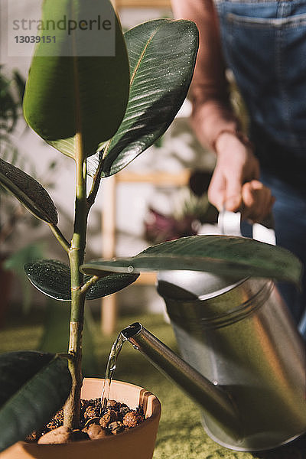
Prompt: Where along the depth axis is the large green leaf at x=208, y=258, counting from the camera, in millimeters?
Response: roughly 689mm

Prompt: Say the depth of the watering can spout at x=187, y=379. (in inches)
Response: roughly 38.9in

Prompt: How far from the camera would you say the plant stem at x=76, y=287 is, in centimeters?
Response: roughly 84.4cm

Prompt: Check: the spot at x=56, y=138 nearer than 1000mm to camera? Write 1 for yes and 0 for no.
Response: 1

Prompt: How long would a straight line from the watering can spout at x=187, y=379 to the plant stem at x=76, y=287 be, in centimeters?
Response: roughly 23.7cm

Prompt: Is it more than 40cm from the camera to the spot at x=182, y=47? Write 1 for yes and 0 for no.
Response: 1

